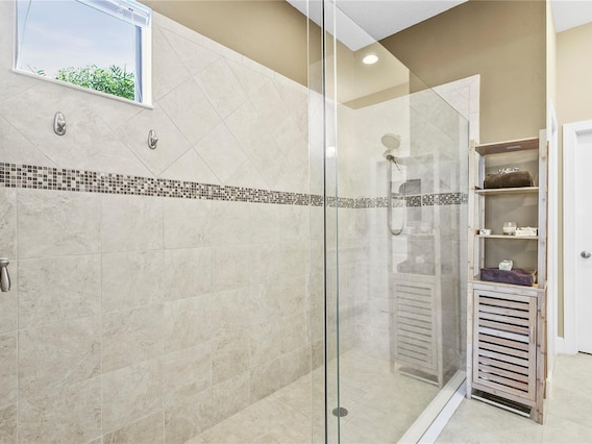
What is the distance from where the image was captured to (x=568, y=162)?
8.59 ft

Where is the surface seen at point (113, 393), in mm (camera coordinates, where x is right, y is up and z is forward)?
(-771, -725, 1455)

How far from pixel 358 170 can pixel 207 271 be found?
1024mm

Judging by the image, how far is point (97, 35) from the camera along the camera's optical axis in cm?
153

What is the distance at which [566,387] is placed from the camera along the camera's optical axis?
211 cm

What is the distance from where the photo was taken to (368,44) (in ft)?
4.20

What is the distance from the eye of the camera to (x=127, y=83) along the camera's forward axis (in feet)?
5.25

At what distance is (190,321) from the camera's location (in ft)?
5.67

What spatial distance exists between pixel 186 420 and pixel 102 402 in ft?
1.47

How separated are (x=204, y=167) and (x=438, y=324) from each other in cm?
152

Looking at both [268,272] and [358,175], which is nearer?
[358,175]

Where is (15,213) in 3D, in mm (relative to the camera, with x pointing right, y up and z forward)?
(-986, 31, 1227)

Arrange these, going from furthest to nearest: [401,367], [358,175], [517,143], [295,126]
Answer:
[295,126] > [517,143] > [401,367] > [358,175]

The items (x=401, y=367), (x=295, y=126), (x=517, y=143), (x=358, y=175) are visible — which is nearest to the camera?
(x=358, y=175)

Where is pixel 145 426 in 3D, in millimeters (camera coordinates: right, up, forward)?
(-677, -925, 1547)

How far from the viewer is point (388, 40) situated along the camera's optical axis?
283 cm

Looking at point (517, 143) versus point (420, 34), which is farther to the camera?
point (420, 34)

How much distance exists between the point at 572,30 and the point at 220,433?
12.5 ft

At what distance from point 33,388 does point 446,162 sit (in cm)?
220

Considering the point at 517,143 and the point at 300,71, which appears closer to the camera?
the point at 517,143

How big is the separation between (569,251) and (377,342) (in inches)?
89.7

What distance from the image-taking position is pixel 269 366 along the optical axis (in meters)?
2.14

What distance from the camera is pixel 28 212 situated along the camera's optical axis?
125cm
